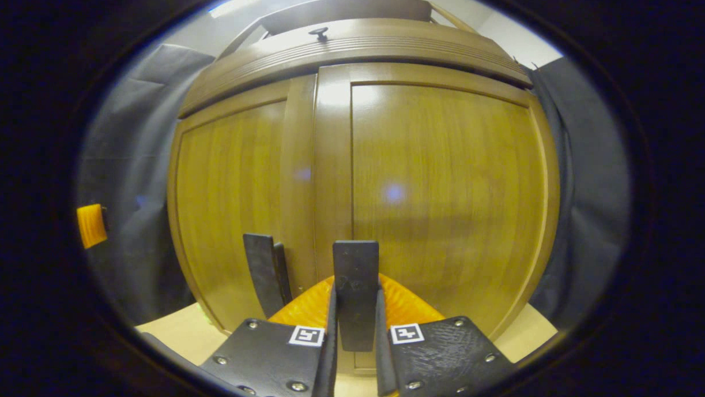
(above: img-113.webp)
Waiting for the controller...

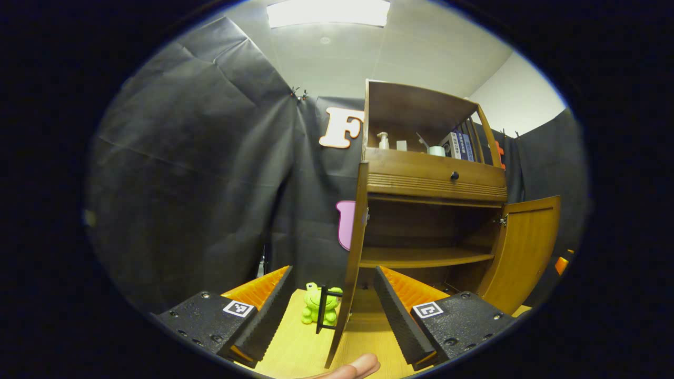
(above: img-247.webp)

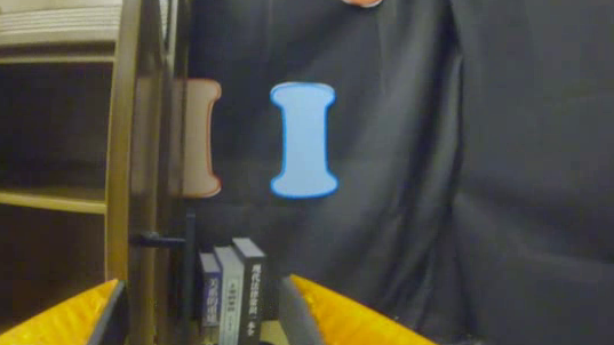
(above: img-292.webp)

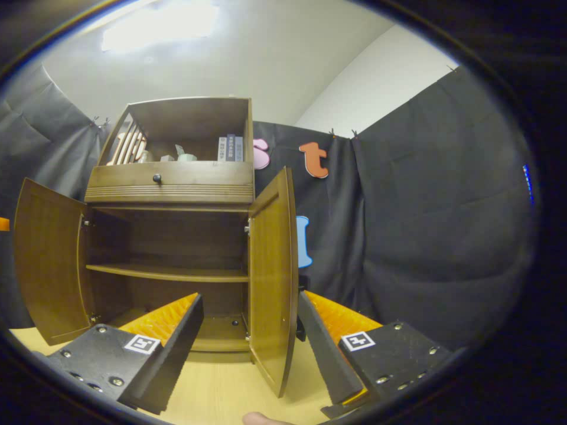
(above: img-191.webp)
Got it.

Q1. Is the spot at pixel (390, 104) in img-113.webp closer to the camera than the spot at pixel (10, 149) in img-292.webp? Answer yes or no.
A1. yes

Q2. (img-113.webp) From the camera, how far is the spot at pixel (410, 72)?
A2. 13.7 centimeters

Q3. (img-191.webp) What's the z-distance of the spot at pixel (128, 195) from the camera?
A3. 40.9 centimeters

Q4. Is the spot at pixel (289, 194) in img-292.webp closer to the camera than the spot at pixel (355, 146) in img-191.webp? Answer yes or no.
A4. yes

